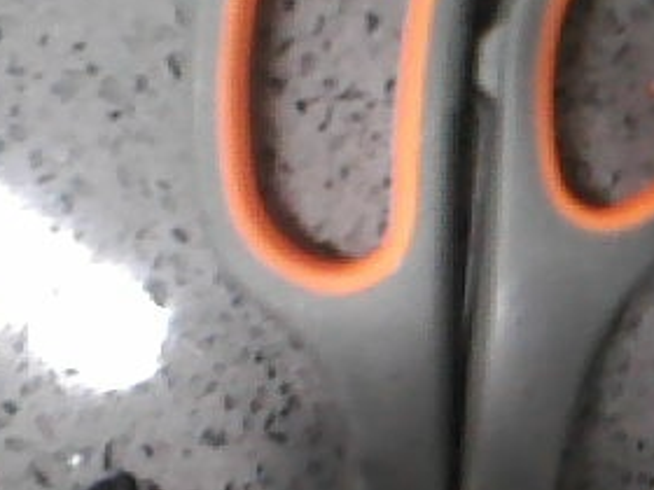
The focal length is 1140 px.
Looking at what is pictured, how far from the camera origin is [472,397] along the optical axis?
5.56 inches

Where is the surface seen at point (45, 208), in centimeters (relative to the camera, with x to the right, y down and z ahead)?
(-3.6, -0.5, 15.2)

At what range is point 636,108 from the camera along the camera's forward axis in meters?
0.146

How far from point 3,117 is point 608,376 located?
0.281ft

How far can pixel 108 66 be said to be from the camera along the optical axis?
150mm

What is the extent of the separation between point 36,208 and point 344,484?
0.177 feet

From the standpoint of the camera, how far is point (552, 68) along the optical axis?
137 millimetres

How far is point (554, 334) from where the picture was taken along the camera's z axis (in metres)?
0.139

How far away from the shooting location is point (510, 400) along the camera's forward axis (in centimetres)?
14.0

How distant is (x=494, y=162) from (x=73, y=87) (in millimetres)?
55

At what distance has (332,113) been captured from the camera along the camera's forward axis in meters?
0.149

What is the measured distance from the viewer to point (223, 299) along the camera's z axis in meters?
0.151

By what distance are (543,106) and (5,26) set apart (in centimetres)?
6.9

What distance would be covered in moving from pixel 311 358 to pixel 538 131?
0.042 meters

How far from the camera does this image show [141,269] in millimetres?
152

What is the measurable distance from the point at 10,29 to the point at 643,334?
91 mm

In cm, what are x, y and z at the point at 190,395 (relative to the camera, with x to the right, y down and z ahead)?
(-1.8, 2.0, 15.2)

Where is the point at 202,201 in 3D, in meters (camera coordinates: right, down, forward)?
(-0.015, -0.005, 0.142)
